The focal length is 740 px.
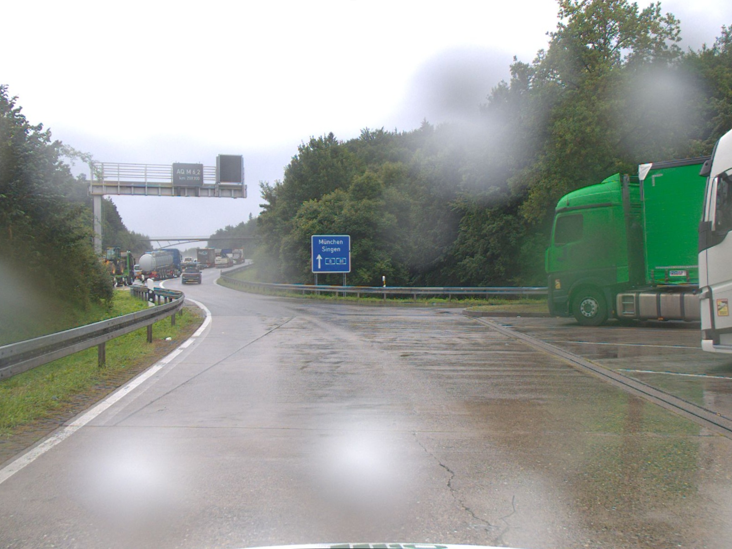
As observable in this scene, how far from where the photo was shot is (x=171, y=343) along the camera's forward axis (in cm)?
1498

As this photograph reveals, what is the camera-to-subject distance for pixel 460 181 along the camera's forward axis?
59537 millimetres

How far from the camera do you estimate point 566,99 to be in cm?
2338

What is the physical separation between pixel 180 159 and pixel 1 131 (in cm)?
2659

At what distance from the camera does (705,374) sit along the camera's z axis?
35.5 ft

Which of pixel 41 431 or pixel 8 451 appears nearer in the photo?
pixel 8 451

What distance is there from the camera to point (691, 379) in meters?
10.3

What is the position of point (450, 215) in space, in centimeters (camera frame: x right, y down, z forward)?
(682, -456, 5992)

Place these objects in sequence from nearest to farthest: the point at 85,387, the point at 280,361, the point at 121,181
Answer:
the point at 85,387, the point at 280,361, the point at 121,181

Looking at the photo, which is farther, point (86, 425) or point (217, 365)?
point (217, 365)

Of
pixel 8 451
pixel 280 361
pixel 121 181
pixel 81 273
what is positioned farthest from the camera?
pixel 121 181

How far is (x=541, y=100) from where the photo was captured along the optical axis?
76.6 ft

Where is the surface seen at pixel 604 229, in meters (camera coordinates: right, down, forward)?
(6.35, -1.15, 19.87)

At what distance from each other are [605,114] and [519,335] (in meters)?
8.27

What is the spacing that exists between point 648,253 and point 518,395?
11.4 metres

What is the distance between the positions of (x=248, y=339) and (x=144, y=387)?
22.2 ft

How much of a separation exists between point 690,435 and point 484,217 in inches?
1776

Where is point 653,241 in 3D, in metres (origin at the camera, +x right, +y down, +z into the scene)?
(7.29, -0.79, 18.86)

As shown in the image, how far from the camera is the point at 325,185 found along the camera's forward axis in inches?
2417

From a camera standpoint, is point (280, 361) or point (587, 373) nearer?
point (587, 373)

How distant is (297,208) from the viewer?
59.8 meters

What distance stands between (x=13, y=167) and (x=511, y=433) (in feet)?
43.5

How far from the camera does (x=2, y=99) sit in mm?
15847
